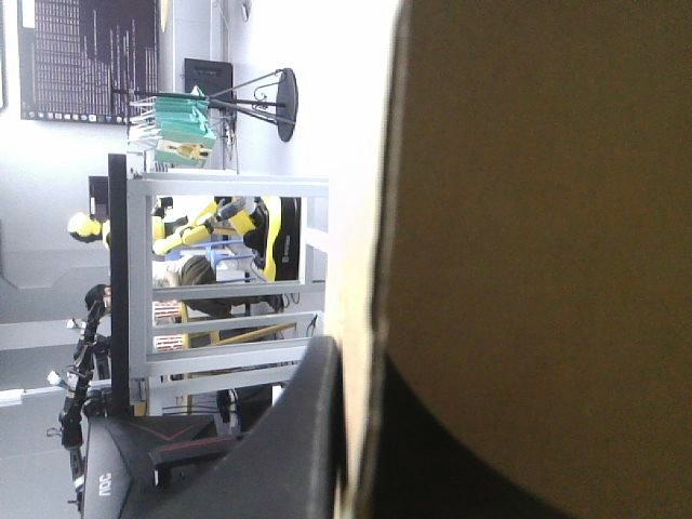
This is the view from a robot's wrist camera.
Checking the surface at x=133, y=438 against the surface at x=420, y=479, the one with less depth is the surface at x=420, y=479.
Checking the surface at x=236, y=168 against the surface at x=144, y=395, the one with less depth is the surface at x=144, y=395.
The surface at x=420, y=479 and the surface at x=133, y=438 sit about 1.37 m from each other.
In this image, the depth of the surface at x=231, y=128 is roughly 4.57 m.
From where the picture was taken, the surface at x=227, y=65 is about 4.65 m away.
